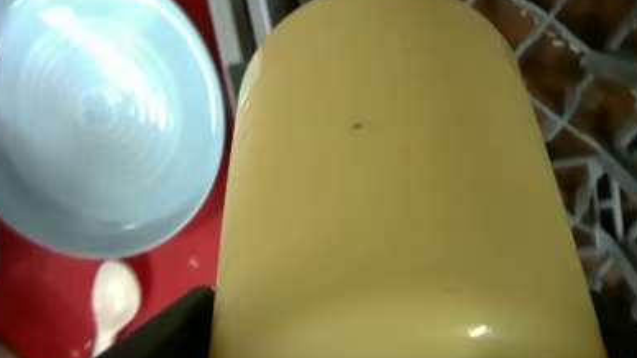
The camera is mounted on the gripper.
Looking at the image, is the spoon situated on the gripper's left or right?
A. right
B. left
B. left
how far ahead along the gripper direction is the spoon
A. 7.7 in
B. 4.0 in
A. 7.7 in
